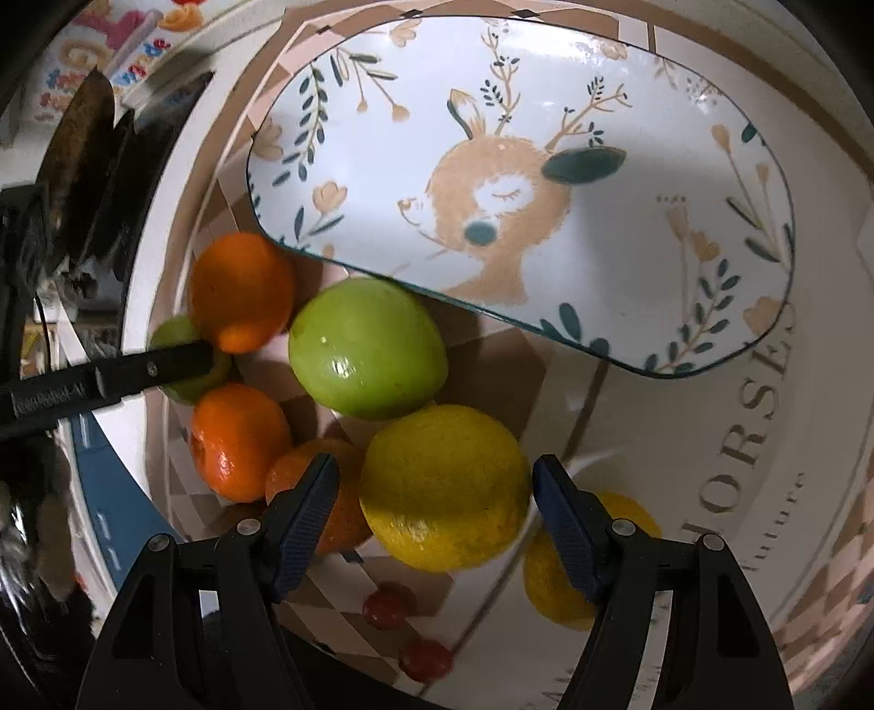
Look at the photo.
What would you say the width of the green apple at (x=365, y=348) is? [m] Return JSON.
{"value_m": 0.050}
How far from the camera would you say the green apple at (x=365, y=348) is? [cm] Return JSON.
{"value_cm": 10.3}
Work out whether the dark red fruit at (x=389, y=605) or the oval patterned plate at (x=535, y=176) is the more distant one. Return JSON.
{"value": "dark red fruit"}
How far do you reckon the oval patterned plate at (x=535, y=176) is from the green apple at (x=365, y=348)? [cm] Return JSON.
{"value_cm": 9.8}
